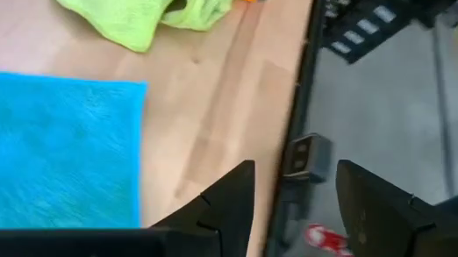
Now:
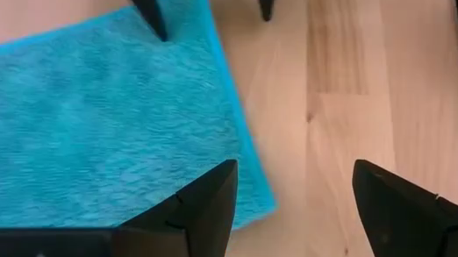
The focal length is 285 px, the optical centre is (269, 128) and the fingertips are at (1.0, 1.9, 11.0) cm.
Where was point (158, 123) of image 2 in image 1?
[77, 171]
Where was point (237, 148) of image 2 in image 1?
[126, 204]
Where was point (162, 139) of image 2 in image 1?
[77, 183]
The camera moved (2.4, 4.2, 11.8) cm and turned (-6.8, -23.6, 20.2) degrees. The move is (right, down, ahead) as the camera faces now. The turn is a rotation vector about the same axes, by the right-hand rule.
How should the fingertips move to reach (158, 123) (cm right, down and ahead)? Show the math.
Match in image 1: (77, 171)
Lens distortion: small
Without the rotation = (77, 171) rotated by (6.8, 23.6, -20.2) degrees = (233, 168)
Shift in x = 233 − 158 = 75 px
Pixels from centre = 233 − 269 = -36 px
Depth = (focal length × move right − pixels from centre × move ahead) ÷ shift = (285 × 2.4 − (-36) × 11.8) ÷ 75 = (684 − (-424.8)) ÷ 75 = 1108.8 ÷ 75 = 14.8 cm
Right of the camera = (x − centre x) × depth ÷ focal length = (158 − 269) × 14.8 ÷ 285 = -5.8 cm
Down from the camera = (y − centre y) × depth ÷ focal length = (123 − 128) × 14.8 ÷ 285 = -0.3 cm
Offset = (right, down, depth) − fingertips = (-5.8, -0.3, 14.8) − (1.0, 1.9, 11.0) = (-6.8, -2.2, 3.8) cm
Between the fingers? no
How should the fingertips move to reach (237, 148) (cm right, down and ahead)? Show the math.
Match in image 1: (126, 204)
Lens distortion: small
Without the rotation = (126, 204) rotated by (6.8, 23.6, -20.2) degrees = (278, 184)
Shift in x = 278 − 237 = 41 px
Pixels from centre = 278 − 269 = 9 px
Depth = (focal length × move right − pixels from centre × move ahead) ÷ shift = (285 × 2.4 − 9 × 11.8) ÷ 41 = (684 − 106.2) ÷ 41 = 577.8 ÷ 41 = 14.1 cm
Right of the camera = (x − centre x) × depth ÷ focal length = (237 − 269) × 14.1 ÷ 285 = -1.6 cm
Down from the camera = (y − centre y) × depth ÷ focal length = (148 − 128) × 14.1 ÷ 285 = 1.0 cm
Offset = (right, down, depth) − fingertips = (-1.6, 1.0, 14.1) − (1.0, 1.9, 11.0) = (-2.6, -0.9, 3.1) cm
Between the fingers? no
